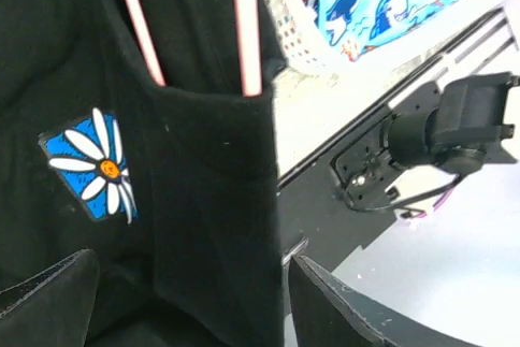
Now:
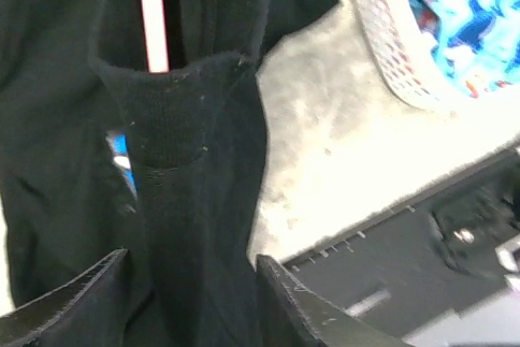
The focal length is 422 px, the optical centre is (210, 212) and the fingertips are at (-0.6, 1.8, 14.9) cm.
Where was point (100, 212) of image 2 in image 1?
[40, 215]
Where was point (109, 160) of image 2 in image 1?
[43, 163]
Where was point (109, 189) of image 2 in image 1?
[46, 192]
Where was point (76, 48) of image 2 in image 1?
out of view
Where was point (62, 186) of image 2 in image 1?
out of view
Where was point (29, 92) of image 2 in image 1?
out of view
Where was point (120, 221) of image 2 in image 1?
[63, 222]
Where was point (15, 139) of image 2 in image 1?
out of view
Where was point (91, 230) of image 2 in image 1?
[33, 234]
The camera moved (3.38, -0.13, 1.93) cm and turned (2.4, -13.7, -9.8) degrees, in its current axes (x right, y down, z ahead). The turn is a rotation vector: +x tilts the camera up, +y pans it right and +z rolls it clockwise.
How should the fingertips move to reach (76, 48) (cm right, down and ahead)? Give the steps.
In image 1: out of view, so can't triangulate
Depth by eye ≈ 29.8 cm
Right of the camera = (x − centre x) × depth / focal length = (76 − 210) × 29.8 / 422 = -9.5 cm
Down from the camera = (y − centre y) × depth / focal length = (48 − 212) × 29.8 / 422 = -11.6 cm
From the fingertips = (right, down, depth) − fingertips = (-9.5, -11.6, 29.8) − (-0.6, 1.8, 14.9) = (-8.9, -13.4, 14.9) cm
Would closing now pinch that exact spot? no
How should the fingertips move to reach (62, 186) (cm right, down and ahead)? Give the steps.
In image 1: out of view, so can't triangulate
Depth by eye ≈ 33.3 cm
Right of the camera = (x − centre x) × depth / focal length = (62 − 210) × 33.3 / 422 = -11.7 cm
Down from the camera = (y − centre y) × depth / focal length = (186 − 212) × 33.3 / 422 = -2.1 cm
From the fingertips = (right, down, depth) − fingertips = (-11.7, -2.1, 33.3) − (-0.6, 1.8, 14.9) = (-11.1, -3.9, 18.4) cm
Would closing now pinch that exact spot? no
